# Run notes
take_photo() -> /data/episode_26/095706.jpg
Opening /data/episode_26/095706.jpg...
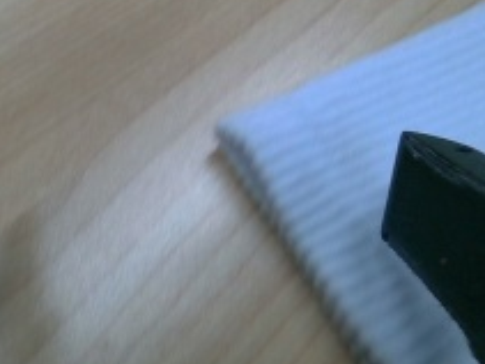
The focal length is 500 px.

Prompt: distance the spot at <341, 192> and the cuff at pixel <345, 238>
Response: 10 millimeters.

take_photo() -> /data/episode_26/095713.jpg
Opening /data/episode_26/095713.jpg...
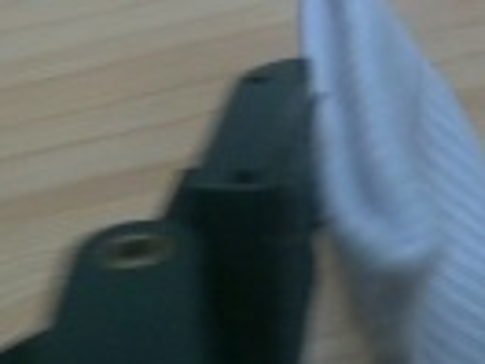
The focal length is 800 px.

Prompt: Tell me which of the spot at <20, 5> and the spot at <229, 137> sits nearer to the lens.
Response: The spot at <229, 137>.

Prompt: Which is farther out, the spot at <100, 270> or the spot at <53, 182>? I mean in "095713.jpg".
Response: The spot at <53, 182>.

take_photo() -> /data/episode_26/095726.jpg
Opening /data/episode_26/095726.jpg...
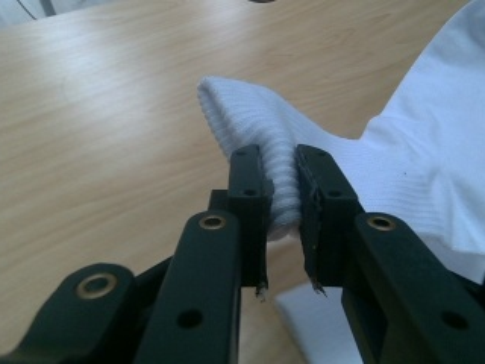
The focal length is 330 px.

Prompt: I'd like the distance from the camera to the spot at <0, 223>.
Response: 199 millimeters.

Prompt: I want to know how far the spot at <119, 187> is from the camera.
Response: 218 millimeters.

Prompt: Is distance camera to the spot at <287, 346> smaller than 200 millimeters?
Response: Yep.

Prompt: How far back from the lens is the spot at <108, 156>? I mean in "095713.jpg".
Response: 191 millimeters.

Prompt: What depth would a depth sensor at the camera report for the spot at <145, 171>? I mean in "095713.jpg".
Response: 188 millimeters.

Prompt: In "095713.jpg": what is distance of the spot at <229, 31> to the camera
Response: 206 millimeters.

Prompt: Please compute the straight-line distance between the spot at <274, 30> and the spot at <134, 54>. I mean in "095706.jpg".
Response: 40 millimeters.

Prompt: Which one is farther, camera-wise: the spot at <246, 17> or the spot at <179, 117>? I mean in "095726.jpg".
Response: The spot at <246, 17>.

